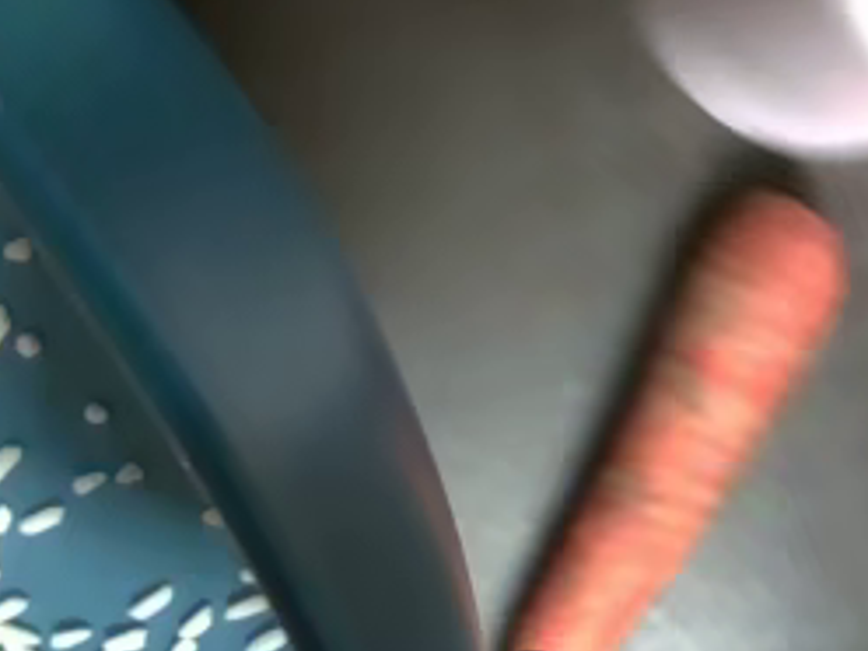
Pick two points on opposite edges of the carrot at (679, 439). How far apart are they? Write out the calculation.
Actual size ~ 2.3 cm
Edge pixels: (631, 413), (739, 472)
Size in the image = sqrt((739 - 631)**2 + (472 - 413)**2) = 123 px
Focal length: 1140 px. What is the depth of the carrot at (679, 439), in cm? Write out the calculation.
Depth = focal length * actual size / size in the image = 1140 * 2.3 / 123 = 21.3 cm
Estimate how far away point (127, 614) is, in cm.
11.3
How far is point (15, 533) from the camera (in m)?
0.113
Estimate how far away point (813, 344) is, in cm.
23.3
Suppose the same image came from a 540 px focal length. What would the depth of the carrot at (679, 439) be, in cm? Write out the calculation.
Depth = focal length * actual size / size in the image = 540 * 2.3 / 123 = 10.1 cm
